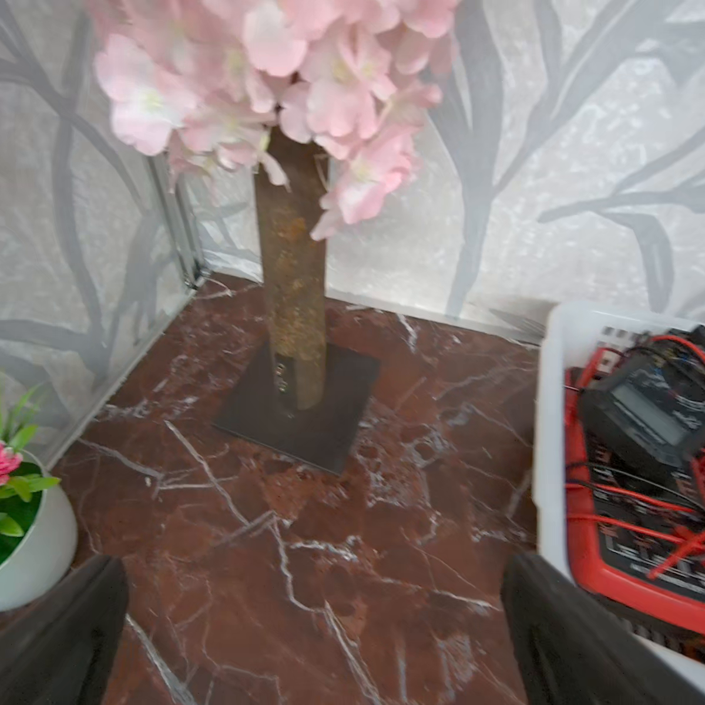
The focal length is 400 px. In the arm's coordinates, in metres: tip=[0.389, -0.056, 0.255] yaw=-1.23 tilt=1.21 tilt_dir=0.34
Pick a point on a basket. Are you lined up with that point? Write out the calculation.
Basket: at (551, 427)
Spot straight below the gripper: (314, 680)
Offset right in the image ≈ 0.166 m
Offset up in the image ≈ 0.121 m
Image right, in the arm's axes = (cos(yaw), sin(yaw)) = (cos(-1.23), sin(-1.23)) = (0.334, -0.942)
Image up, in the arm's axes = (-sin(yaw), cos(yaw)) = (0.942, 0.334)
Move = offset right * image right + offset up * image up = 0.166 * (0.334, -0.942) + 0.121 * (0.942, 0.334) = (0.169, -0.116) m
New position = tip + move = (0.389, -0.056) + (0.169, -0.116) = (0.558, -0.172) m
Distance to move = sqrt(0.169^2 + (-0.116)^2) = 0.205 m
Lined up (within 0.02 m)? 0.205 >= 0.02, so no
